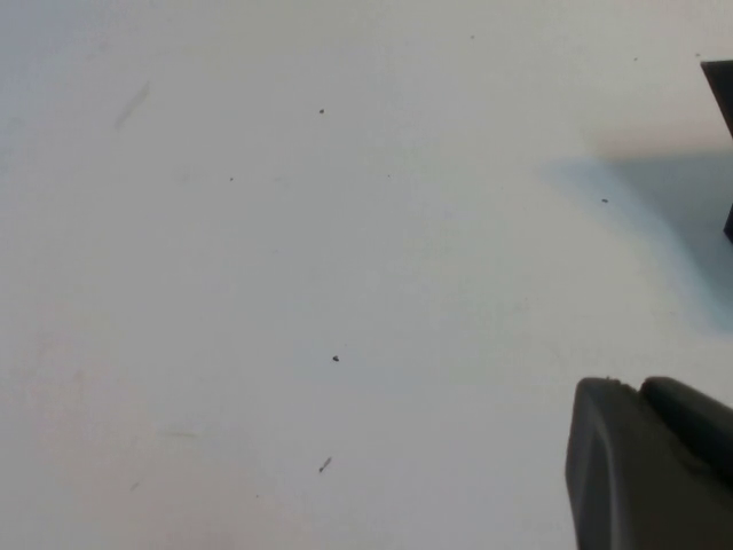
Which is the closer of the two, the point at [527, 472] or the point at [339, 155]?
point at [527, 472]
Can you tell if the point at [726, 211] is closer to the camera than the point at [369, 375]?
no
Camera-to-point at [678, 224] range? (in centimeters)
30.6
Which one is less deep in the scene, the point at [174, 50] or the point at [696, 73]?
point at [696, 73]
